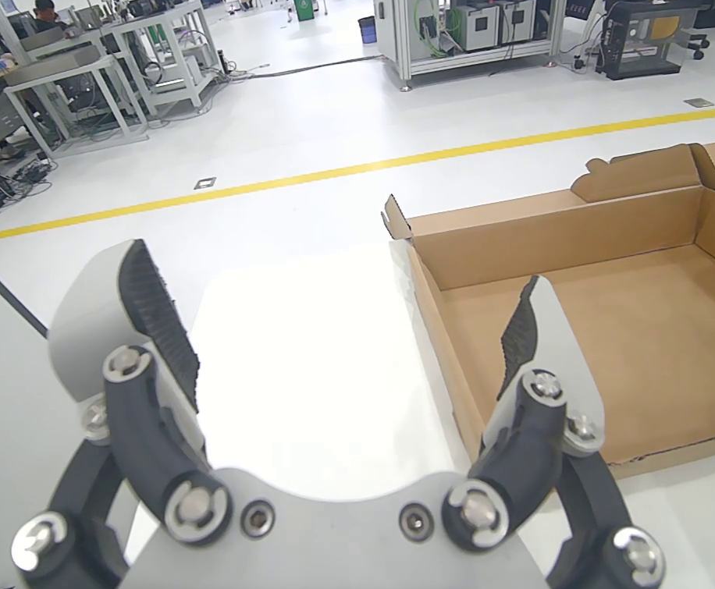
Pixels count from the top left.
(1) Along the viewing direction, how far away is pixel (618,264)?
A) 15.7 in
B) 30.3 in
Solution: A)
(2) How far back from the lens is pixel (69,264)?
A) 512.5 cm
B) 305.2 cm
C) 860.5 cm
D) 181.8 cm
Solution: D)
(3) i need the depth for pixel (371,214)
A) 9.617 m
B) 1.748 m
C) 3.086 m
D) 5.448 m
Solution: B)
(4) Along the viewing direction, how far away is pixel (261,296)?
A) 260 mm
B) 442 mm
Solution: B)
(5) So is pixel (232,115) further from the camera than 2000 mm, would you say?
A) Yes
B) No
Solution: A)
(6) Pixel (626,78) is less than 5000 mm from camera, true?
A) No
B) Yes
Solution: B)
